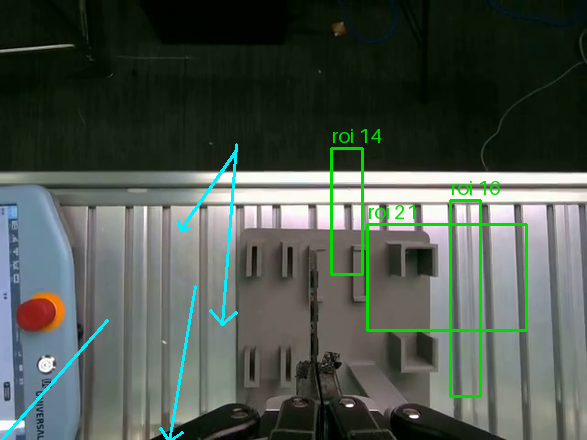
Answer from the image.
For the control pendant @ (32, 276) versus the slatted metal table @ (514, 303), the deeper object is the slatted metal table.
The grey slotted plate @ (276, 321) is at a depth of 386 mm.
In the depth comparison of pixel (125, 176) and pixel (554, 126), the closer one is pixel (125, 176).
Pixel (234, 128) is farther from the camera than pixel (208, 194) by 814 mm.
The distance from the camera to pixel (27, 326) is 321 mm.
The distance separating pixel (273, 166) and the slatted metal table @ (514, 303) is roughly 904 mm.
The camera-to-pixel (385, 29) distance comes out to 1267 mm.
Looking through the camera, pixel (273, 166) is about 1208 mm away.
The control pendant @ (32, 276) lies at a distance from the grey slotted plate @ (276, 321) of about 241 mm.
